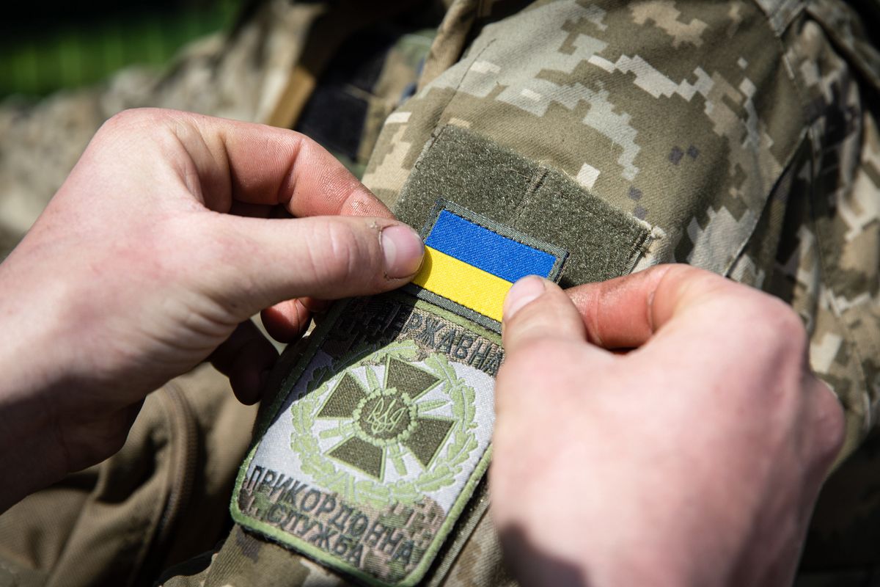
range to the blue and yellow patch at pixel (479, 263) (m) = 0.319
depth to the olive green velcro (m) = 0.326
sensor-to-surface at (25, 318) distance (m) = 0.307
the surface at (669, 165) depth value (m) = 0.334
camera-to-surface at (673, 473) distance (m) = 0.256
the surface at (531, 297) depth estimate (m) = 0.303
